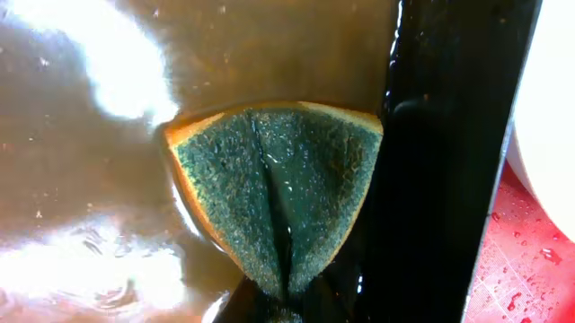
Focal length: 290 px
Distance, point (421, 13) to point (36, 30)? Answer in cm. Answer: 10.0 centimetres
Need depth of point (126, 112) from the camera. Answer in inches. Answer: 3.2 inches
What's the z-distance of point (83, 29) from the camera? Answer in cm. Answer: 7.6 centimetres
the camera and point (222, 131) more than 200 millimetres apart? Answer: No
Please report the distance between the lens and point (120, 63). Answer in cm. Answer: 7.9 centimetres
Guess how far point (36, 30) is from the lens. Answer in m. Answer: 0.075 metres
